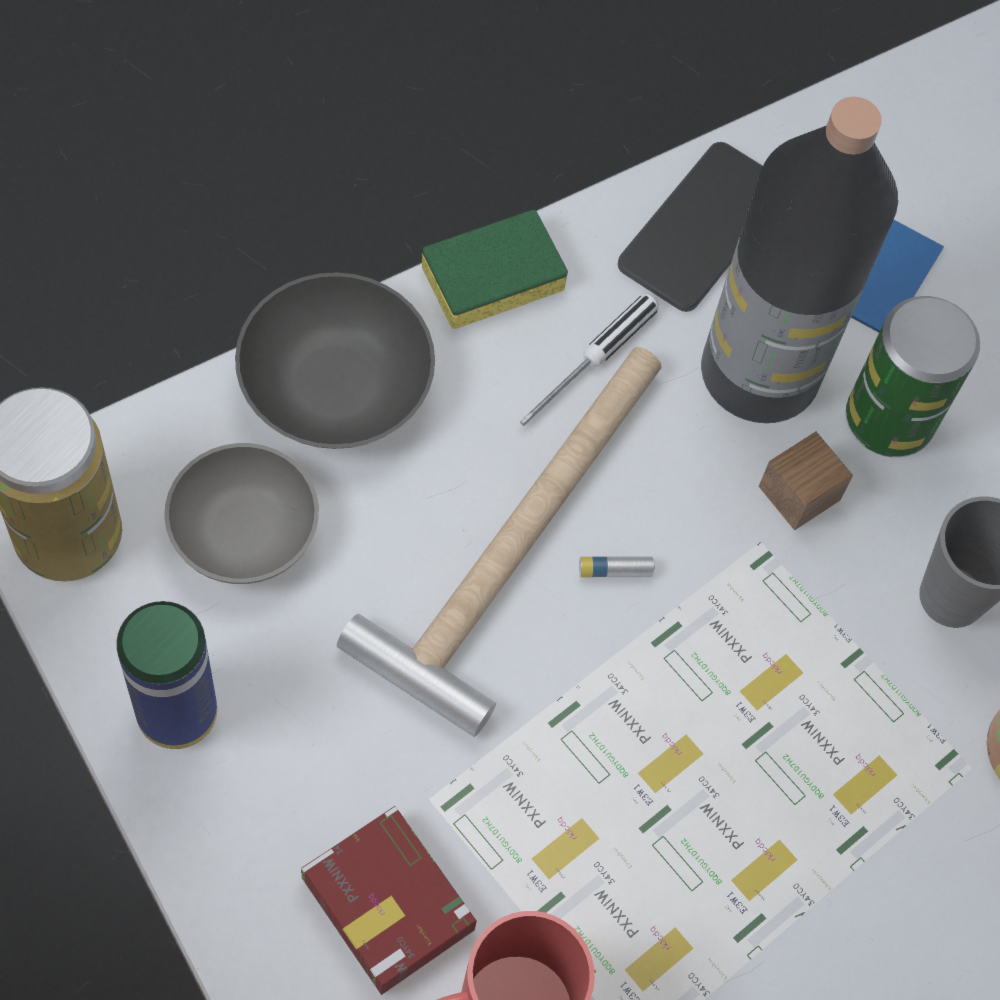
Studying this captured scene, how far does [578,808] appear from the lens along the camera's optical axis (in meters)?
1.352

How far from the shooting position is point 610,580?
1.422 m

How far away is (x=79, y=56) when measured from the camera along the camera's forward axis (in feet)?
7.701

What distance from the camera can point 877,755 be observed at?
4.531 feet

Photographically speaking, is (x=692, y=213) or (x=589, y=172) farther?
(x=589, y=172)

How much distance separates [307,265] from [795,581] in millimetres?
971

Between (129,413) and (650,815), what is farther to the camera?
(129,413)

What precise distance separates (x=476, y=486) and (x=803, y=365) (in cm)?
24.0

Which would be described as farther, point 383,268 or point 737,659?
point 383,268

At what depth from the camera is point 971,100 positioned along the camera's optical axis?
161.3 cm

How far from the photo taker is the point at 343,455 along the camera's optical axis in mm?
1448

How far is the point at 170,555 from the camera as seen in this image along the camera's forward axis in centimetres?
140.8

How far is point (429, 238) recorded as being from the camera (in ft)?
7.470

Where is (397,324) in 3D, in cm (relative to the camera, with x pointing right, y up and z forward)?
(-7.3, 12.5, 147.0)

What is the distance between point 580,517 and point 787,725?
20.2cm

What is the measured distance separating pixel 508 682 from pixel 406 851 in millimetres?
143

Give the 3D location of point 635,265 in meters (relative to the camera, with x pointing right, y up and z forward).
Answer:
(0.100, 0.172, 1.520)

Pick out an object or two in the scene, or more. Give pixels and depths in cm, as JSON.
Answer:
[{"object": "sponge", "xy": [494, 269], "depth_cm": 148.9}, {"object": "battery", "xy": [616, 566], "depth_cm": 141.1}]
